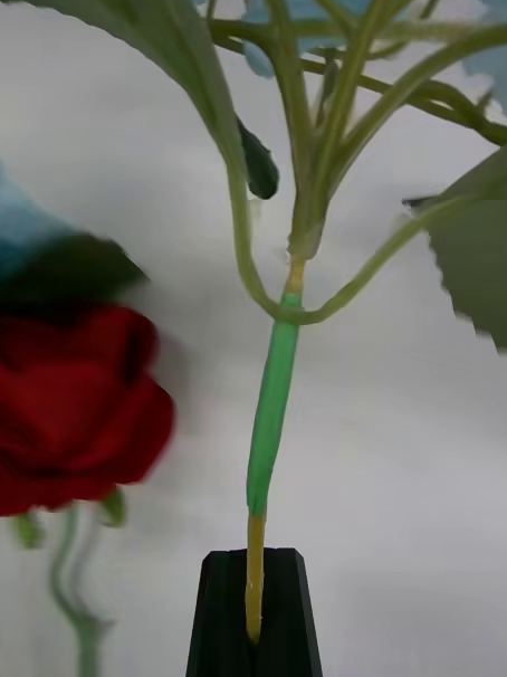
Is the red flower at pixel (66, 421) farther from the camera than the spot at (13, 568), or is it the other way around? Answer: The spot at (13, 568).
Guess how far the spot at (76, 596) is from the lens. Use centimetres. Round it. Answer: Around 20 centimetres.
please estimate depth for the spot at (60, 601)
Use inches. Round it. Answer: Around 8 inches.
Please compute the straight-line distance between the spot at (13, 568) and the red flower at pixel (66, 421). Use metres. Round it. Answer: Around 0.11 metres.
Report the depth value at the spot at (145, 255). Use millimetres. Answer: Around 212 millimetres.
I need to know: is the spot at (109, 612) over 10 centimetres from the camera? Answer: Yes.
